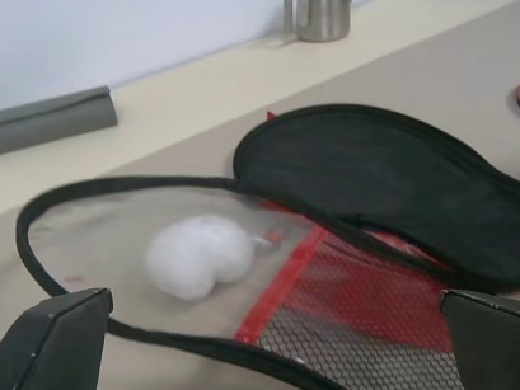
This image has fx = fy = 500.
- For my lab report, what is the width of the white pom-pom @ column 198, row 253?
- 1.8 inches.
